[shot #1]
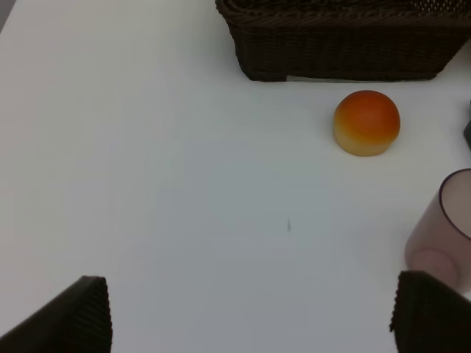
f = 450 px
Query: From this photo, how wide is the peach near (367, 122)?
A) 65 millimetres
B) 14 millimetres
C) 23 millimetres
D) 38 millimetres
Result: A
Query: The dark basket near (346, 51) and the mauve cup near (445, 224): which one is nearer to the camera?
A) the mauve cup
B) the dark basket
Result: A
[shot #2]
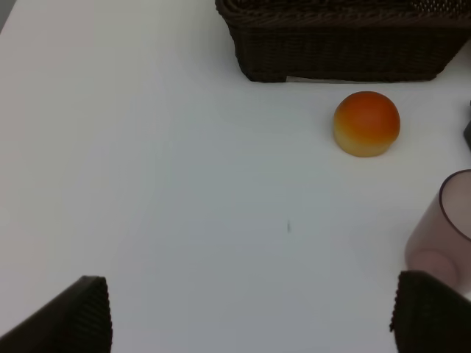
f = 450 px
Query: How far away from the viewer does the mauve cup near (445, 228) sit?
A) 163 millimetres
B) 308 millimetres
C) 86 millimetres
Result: B
